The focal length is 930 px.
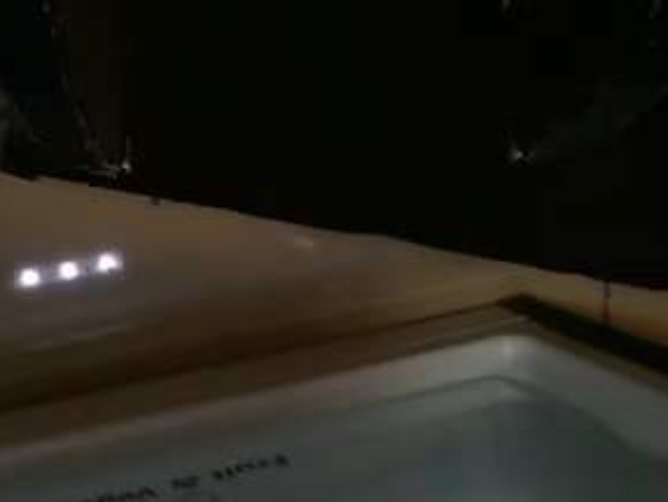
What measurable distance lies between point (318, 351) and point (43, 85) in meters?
0.45

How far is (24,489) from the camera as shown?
418 millimetres

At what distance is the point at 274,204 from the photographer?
0.53 metres

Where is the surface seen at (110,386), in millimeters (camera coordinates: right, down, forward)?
(-126, 77, 510)

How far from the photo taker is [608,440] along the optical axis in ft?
1.36

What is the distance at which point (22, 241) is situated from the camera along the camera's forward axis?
19.40 inches

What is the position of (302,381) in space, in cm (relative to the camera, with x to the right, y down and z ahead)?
(-1.7, 6.9, 48.7)

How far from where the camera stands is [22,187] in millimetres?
488

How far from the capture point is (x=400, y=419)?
47.4 cm

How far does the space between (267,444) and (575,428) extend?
14.4 cm

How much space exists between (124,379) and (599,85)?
0.46m

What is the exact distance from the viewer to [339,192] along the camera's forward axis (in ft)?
1.77

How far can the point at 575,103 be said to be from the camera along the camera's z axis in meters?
0.09

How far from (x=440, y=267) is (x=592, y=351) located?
123 mm

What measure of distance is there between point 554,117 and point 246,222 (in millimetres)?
437

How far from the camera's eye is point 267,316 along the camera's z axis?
54.2 centimetres

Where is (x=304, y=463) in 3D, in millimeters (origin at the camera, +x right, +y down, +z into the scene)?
(-14, 99, 429)

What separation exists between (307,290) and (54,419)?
16.4cm
